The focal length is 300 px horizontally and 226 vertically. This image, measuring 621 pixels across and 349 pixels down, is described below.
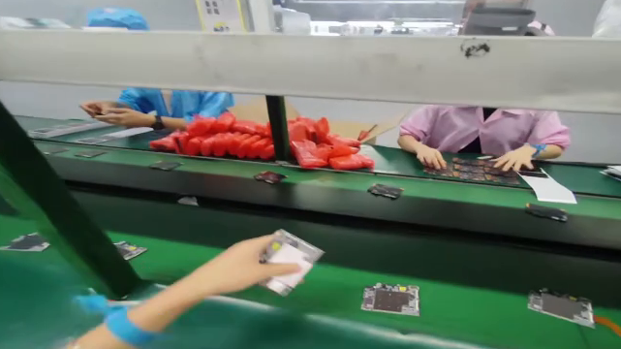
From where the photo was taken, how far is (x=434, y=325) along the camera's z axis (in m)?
0.389

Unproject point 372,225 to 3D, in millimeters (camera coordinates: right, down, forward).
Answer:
(146, 160, 684)

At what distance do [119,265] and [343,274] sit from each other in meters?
0.355

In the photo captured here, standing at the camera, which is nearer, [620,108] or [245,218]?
[620,108]

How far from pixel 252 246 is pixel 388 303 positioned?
0.259 metres

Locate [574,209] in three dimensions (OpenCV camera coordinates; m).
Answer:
(0.692, 0.117, 0.706)

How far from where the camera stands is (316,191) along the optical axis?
83.7 centimetres

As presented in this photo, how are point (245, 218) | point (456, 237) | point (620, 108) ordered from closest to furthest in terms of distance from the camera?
point (620, 108) → point (456, 237) → point (245, 218)

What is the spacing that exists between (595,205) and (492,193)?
27.0 cm

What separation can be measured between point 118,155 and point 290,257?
1071 millimetres

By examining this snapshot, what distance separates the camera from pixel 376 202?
777mm

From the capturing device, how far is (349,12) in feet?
6.757

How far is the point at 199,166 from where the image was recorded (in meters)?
1.072

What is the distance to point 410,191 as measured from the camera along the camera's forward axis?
2.722 ft

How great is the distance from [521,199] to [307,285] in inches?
25.69

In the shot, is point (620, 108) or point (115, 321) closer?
point (620, 108)

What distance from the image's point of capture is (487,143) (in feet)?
3.590

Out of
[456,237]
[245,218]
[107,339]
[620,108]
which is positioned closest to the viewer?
[620,108]

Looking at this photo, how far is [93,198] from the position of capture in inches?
34.25

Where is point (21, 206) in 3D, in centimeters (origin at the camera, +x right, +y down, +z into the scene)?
(-33.2, 5.3, 39.1)

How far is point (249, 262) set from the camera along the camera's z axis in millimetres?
365

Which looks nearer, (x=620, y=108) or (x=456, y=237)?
(x=620, y=108)

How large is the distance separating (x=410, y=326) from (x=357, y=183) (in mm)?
553
